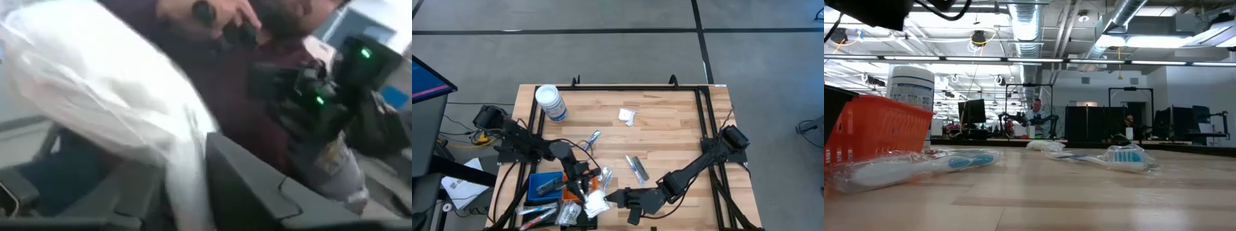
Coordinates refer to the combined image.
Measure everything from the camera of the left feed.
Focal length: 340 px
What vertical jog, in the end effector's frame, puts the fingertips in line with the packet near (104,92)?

2.2 centimetres up.

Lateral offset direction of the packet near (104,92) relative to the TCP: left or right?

Left.

